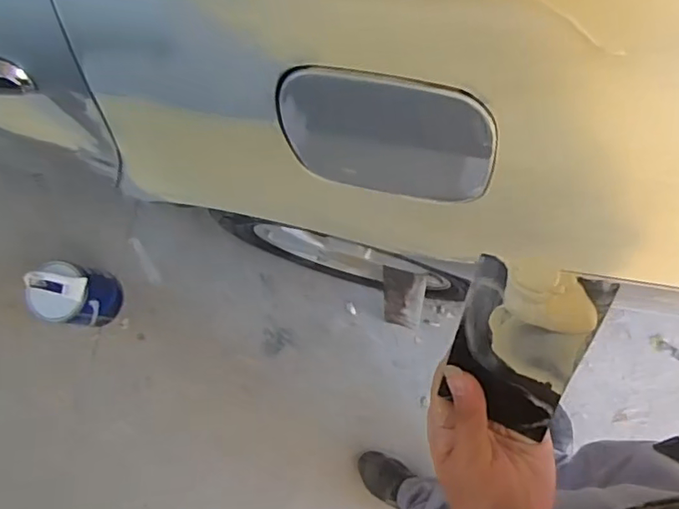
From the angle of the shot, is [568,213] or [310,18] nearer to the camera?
[310,18]

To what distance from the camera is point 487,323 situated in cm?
30.6

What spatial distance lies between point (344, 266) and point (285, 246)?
0.14 m

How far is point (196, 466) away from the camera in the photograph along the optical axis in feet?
4.79

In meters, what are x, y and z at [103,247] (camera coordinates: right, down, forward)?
(-0.569, -0.011, 1.426)

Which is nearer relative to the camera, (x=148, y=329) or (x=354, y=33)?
(x=354, y=33)

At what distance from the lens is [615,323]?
1.24m

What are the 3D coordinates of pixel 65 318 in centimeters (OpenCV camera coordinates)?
(-60.4, 14.7, 130.0)

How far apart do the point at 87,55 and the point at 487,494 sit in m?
0.48

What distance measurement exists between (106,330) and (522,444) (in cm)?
128.5

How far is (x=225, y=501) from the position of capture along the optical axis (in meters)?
1.44

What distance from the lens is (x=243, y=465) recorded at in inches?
56.54

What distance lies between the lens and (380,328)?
1.33 m

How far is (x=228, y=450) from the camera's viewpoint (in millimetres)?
1442

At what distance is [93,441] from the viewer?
1455 millimetres

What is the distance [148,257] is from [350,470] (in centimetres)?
74.8

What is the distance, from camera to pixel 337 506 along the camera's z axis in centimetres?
134.9

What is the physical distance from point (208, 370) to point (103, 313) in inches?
11.54

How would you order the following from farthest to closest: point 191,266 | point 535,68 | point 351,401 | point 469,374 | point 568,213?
point 191,266, point 351,401, point 568,213, point 535,68, point 469,374

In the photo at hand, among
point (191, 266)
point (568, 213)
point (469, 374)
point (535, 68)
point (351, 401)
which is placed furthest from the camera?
point (191, 266)

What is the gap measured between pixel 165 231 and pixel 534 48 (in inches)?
49.29

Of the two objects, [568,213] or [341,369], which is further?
[341,369]

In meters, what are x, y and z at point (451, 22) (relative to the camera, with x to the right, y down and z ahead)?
(0.078, -0.158, 0.386)
